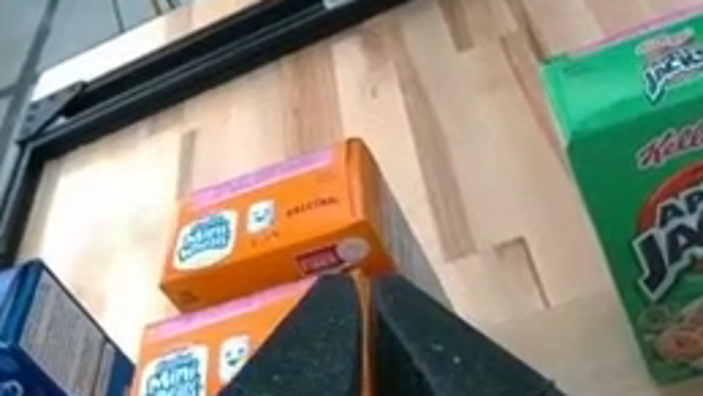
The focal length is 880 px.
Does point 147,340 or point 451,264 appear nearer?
point 147,340

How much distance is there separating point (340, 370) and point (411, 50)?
0.57 metres

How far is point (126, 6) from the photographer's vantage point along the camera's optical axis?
126.34 inches

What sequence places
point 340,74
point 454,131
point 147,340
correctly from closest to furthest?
point 147,340
point 454,131
point 340,74

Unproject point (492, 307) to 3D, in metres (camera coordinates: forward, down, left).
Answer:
(0.436, 0.053, -0.067)

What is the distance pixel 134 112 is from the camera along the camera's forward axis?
28.38 inches

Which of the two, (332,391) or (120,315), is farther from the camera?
(120,315)

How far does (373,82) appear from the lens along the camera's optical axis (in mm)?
621

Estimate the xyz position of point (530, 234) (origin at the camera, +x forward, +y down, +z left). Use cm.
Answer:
(46.0, 1.8, -9.0)

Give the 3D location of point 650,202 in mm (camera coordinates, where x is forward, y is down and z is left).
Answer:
(265, 1, -87)

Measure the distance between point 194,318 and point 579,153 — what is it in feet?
0.39

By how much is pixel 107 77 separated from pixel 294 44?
192mm

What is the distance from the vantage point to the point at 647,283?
0.29 metres

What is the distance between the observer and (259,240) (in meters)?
0.27

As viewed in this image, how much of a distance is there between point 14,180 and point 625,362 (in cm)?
53.8

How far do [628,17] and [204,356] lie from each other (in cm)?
41.0

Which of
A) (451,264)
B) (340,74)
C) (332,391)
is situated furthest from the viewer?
(340,74)

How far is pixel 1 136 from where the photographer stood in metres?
2.90

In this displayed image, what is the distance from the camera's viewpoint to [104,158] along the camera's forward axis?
70.1 cm

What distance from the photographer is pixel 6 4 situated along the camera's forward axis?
3.81 meters

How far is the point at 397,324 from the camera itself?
90 mm

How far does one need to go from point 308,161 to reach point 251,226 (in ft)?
0.10

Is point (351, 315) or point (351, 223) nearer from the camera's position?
point (351, 315)
